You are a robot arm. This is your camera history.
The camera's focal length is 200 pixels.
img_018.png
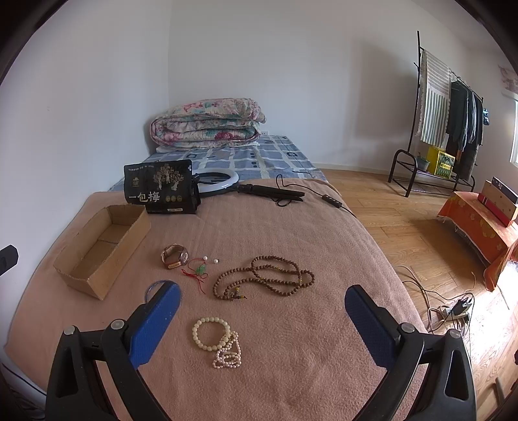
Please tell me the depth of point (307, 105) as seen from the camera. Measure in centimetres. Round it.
149cm or so.
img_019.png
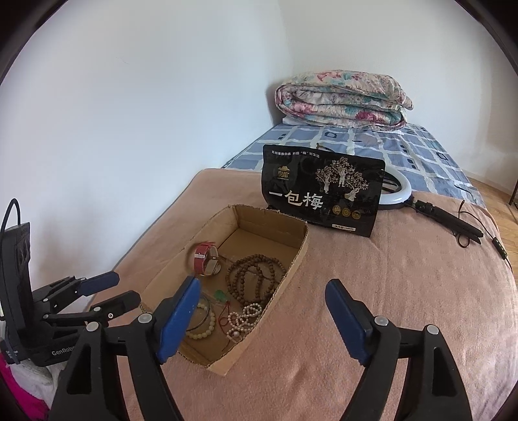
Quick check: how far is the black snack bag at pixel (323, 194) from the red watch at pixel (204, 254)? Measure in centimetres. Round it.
approx 24cm
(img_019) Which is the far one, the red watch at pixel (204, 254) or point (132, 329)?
Probably the red watch at pixel (204, 254).
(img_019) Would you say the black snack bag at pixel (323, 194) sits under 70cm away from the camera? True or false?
true
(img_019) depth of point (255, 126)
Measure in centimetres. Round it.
Roughly 89cm.
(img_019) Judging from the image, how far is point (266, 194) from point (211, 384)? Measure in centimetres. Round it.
36cm
